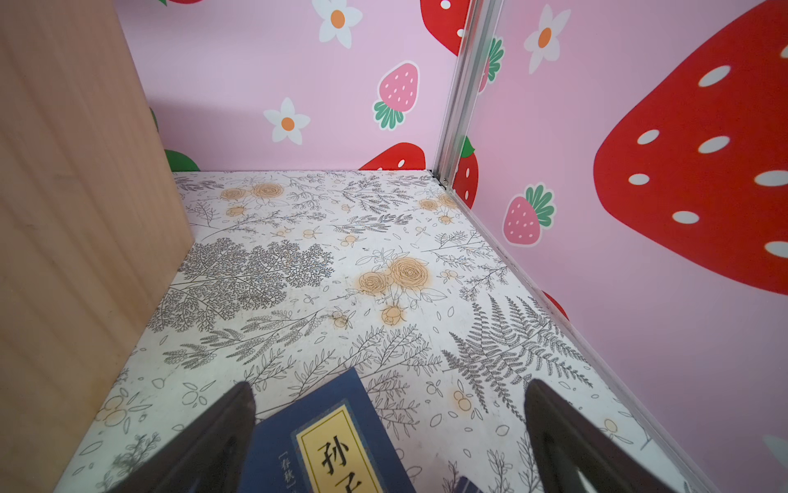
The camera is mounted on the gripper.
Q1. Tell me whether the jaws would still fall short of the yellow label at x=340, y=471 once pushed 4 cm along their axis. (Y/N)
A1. N

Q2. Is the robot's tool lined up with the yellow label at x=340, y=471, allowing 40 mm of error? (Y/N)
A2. N

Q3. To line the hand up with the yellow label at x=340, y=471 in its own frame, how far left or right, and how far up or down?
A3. left by 0.025 m; down by 0.082 m

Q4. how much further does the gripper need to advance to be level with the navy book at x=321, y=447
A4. approx. 0.028 m

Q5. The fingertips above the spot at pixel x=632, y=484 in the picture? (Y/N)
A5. Y

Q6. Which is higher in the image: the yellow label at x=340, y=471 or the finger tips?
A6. the finger tips

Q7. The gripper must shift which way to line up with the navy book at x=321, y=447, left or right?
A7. left

